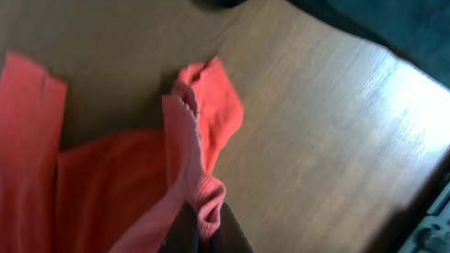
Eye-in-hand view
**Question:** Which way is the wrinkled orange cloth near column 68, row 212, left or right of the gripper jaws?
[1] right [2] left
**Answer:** 2

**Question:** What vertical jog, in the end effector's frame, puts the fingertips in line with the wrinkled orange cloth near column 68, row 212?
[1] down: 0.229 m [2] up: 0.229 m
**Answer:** 1

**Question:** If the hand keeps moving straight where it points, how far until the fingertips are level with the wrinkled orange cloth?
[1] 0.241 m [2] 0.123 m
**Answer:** 1

